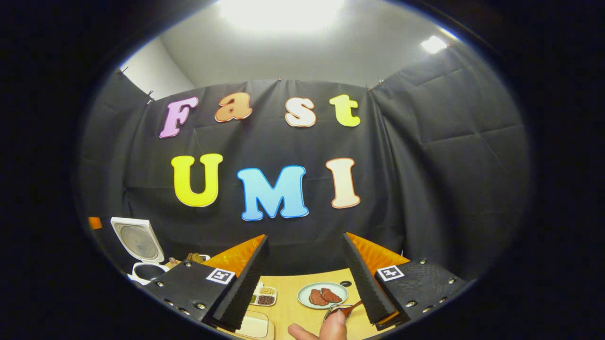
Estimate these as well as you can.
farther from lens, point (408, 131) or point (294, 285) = point (408, 131)
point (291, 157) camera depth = 75.6cm
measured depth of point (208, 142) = 66.3cm
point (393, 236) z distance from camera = 67.3cm
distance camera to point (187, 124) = 64.3cm
